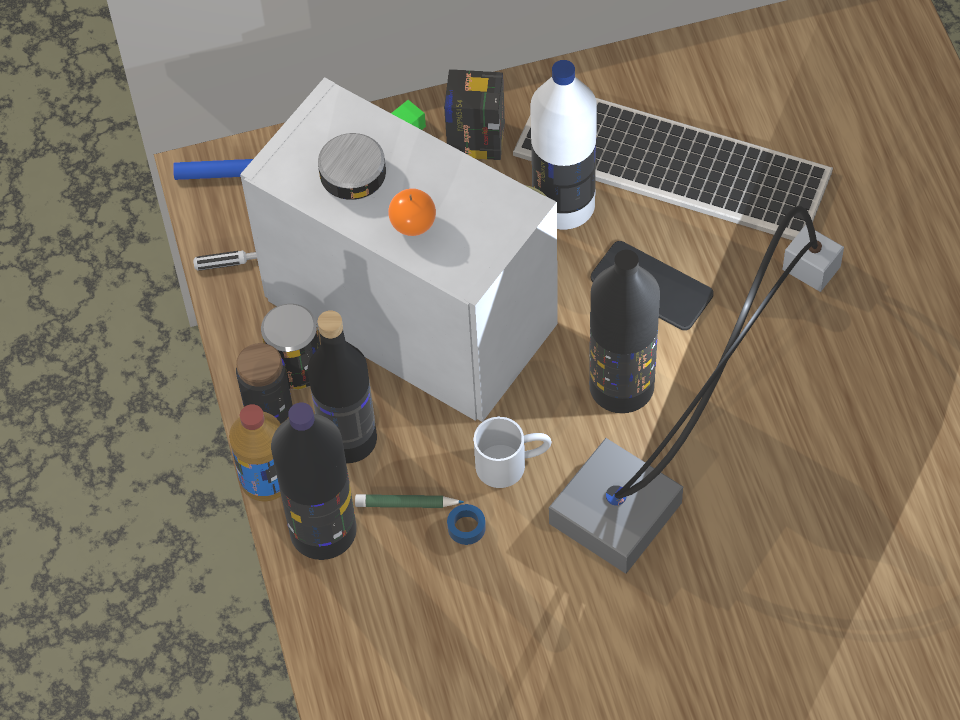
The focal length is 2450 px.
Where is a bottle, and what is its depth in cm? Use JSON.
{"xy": [343, 388], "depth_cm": 309.1}
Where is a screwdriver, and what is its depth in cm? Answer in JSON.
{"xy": [222, 260], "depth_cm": 340.4}
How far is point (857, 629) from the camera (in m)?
3.110
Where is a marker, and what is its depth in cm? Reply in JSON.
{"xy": [405, 501], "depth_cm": 320.6}
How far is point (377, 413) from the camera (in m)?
3.292
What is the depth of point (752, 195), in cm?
343.2
